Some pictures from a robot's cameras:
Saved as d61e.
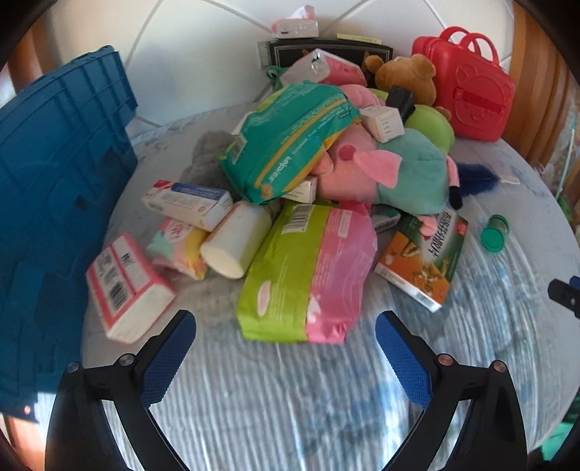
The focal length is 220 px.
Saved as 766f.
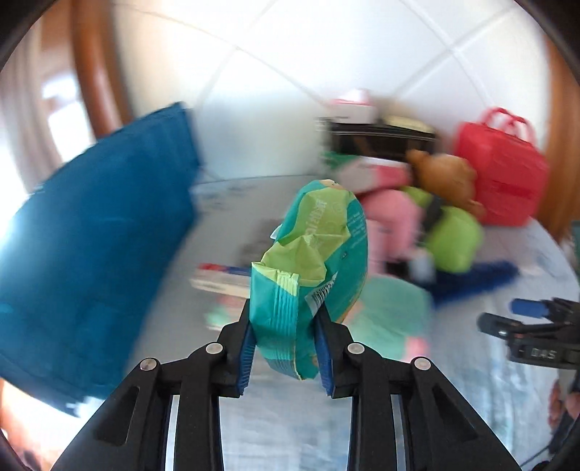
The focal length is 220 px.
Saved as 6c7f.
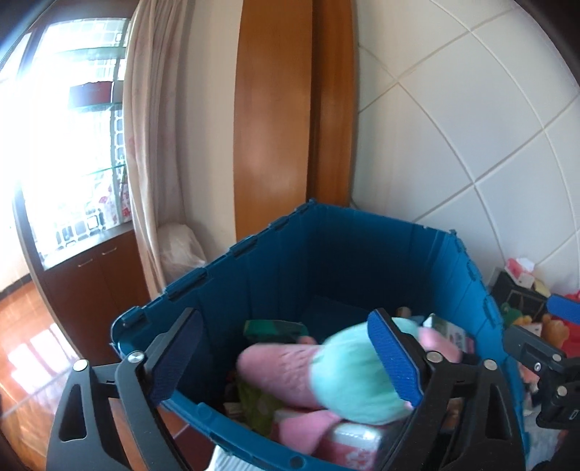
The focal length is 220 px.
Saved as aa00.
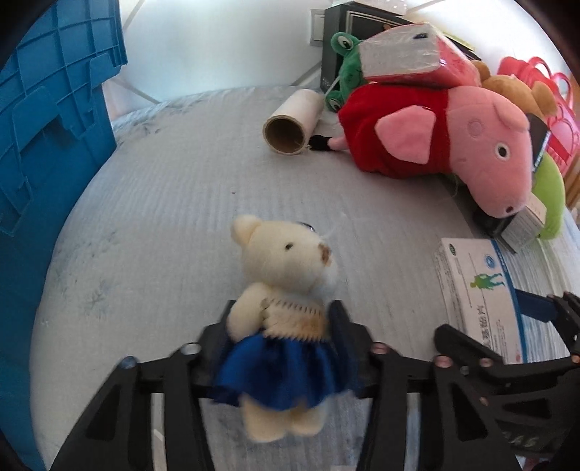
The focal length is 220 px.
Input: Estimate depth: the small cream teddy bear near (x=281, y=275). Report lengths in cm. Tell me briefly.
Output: Roughly 9.8cm from the viewpoint.
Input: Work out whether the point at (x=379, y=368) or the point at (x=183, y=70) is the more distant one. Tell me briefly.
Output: The point at (x=183, y=70), by depth.
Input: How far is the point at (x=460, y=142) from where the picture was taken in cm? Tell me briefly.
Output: I'd estimate 11.8cm.
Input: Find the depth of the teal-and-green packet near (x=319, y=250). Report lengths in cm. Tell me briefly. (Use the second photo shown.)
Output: Estimated at 9.9cm.
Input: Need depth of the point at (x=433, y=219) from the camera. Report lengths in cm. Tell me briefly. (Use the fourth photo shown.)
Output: It's roughly 16.8cm from the lens.
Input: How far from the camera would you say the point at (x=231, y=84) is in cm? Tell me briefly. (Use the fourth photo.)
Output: That's 36.8cm.
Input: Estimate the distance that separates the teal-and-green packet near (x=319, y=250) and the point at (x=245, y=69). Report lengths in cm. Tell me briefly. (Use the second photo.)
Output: It comes to 61.5cm.
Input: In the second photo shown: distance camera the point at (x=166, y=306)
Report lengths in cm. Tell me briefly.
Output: Maybe 37.2cm.
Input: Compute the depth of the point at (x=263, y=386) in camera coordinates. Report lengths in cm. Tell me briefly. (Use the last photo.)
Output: Close to 7.2cm.
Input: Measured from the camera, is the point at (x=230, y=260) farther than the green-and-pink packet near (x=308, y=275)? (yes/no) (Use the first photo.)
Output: Yes
